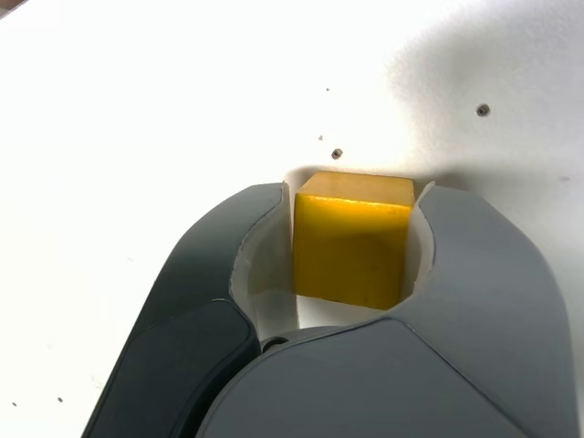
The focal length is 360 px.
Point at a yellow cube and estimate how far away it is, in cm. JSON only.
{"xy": [351, 238], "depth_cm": 11.8}
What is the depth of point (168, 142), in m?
0.174
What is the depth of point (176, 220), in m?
0.188
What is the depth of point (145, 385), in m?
0.061
